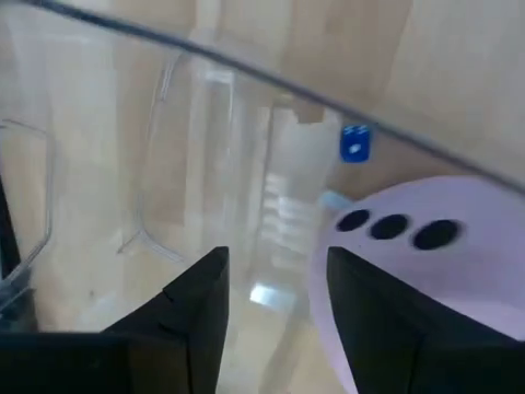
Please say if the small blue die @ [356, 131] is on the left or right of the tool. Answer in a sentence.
To line up with the small blue die @ [356, 131], the gripper must shift right.
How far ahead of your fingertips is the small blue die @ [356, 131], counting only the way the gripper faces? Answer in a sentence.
Moving straight along its axis, the tool tip reaches the level of the small blue die @ [356, 131] after 7.2 cm.
